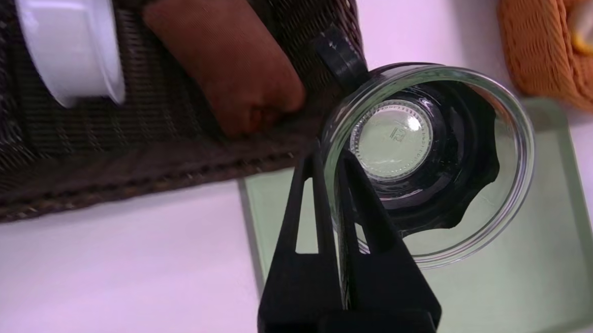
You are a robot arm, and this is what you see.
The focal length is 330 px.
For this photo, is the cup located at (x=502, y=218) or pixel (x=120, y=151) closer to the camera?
cup located at (x=502, y=218)
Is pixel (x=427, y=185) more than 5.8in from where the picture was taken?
yes
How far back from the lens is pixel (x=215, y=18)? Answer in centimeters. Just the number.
24.4
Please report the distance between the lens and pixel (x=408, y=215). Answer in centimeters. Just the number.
18.7
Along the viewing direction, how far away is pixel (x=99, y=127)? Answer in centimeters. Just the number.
28.1
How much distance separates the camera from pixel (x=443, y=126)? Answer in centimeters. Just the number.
18.5
